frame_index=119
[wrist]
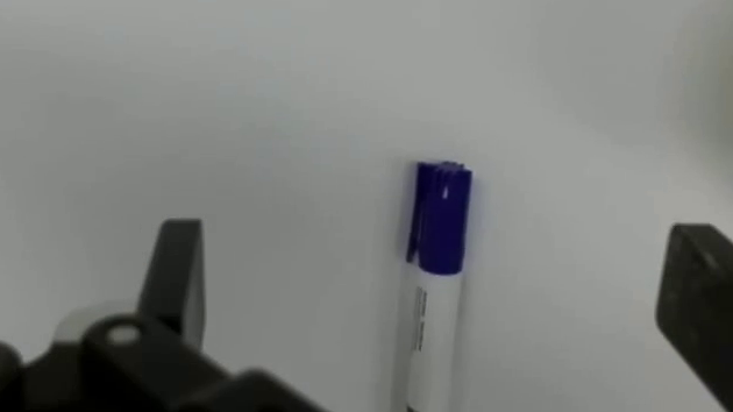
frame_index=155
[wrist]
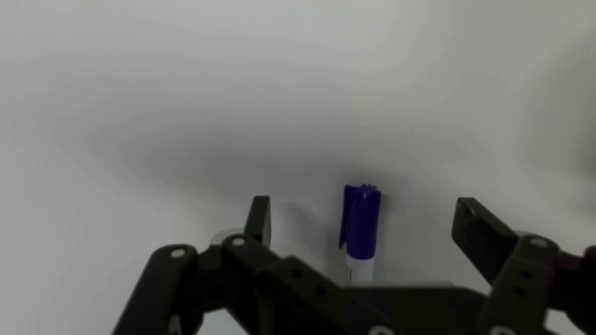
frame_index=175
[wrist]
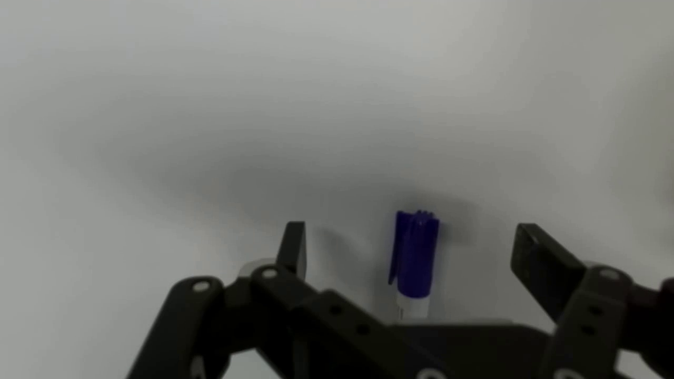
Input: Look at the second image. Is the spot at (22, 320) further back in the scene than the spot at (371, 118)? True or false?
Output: true
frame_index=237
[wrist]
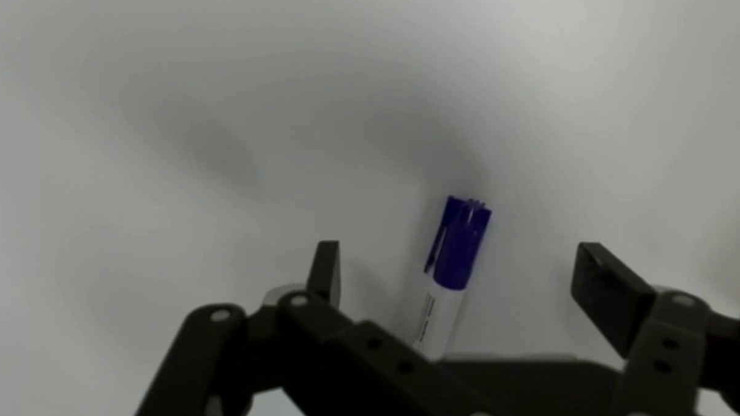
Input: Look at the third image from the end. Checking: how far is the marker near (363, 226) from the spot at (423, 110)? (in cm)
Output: 6.4 centimetres
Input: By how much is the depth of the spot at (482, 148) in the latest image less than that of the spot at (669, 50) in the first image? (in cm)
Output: 10.9 centimetres
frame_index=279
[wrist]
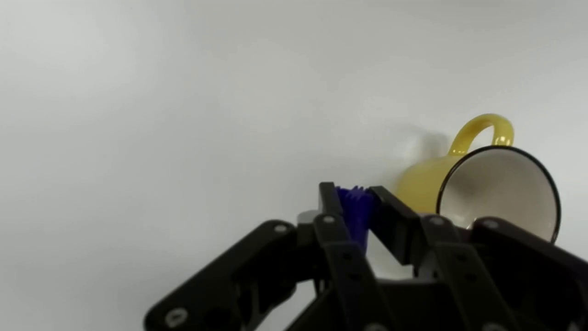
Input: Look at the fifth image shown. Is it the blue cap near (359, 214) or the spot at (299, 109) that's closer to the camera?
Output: the blue cap near (359, 214)
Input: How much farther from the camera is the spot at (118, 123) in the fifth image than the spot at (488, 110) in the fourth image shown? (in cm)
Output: 10.9 centimetres
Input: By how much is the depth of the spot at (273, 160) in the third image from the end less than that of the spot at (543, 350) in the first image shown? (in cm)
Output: 15.2 centimetres
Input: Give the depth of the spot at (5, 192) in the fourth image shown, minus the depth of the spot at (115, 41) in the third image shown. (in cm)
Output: 5.1 centimetres
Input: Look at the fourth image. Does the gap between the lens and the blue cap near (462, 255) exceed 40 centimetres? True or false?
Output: false
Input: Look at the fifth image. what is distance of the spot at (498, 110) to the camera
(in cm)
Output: 33.0 centimetres
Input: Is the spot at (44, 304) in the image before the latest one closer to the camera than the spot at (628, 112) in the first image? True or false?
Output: true
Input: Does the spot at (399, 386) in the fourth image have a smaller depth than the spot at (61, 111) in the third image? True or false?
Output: true
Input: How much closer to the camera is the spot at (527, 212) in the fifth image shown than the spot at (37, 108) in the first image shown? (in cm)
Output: 4.0 centimetres
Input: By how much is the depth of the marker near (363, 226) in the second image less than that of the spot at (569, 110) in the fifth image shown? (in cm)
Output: 16.6 centimetres
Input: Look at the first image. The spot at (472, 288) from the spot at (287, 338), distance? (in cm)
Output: 7.0 centimetres
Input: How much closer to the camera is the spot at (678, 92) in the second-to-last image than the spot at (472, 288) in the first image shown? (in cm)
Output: 14.7 centimetres
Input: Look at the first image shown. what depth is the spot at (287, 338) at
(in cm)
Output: 32.1 centimetres
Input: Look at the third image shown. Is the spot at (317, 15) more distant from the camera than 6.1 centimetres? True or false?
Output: true
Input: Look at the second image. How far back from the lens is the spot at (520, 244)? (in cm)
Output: 11.5 centimetres
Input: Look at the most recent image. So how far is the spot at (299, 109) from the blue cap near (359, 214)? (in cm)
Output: 17.1 centimetres
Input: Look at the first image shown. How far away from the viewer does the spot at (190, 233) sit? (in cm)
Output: 15.1 centimetres
